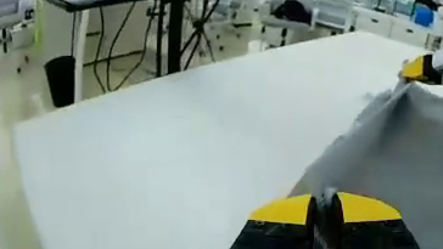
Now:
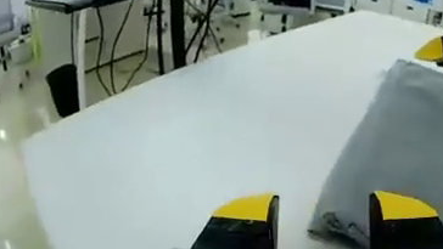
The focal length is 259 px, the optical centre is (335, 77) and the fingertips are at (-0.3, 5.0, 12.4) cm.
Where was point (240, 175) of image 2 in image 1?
[219, 180]
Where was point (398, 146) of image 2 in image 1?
[372, 163]
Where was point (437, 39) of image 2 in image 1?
[420, 58]
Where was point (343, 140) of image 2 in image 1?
[319, 154]
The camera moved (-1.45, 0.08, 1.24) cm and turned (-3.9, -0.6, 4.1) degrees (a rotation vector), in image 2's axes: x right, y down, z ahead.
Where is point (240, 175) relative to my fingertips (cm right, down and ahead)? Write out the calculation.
In image 1: (219, 180)
Lens distortion: too large to triangulate
Depth ≈ 16.2 cm
Right of the camera ≈ -6.6 cm
Down from the camera ≈ 6.8 cm
From the fingertips = (right, down, depth) - fingertips = (-6.6, 6.8, 16.2) - (-0.3, 5.0, 12.4) = (-6.3, 1.8, 3.8) cm
Between the fingers? no
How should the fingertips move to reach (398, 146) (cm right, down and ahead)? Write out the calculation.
In image 1: (372, 163)
Lens distortion: small
With the camera's turn undone = (372, 163) rotated by (3.9, 0.6, -4.1) degrees = (379, 141)
Parallax in x = 379 - 398 = -19 px
Pixels from centre = 379 - 335 = 44 px
Depth = (focal length · move right - pixels from centre · move ahead) / parallax = (259 · (-1.45) - 44 · 1.24) / (-19) = (-375.55 - 54.56) / (-19) = -430.11 / (-19) = 22.6 cm
Right of the camera ≈ 5.8 cm
Down from the camera ≈ 6.3 cm
From the fingertips = (right, down, depth) - fingertips = (5.8, 6.3, 22.6) - (-0.3, 5.0, 12.4) = (6.1, 1.3, 10.2) cm
Between the fingers? no
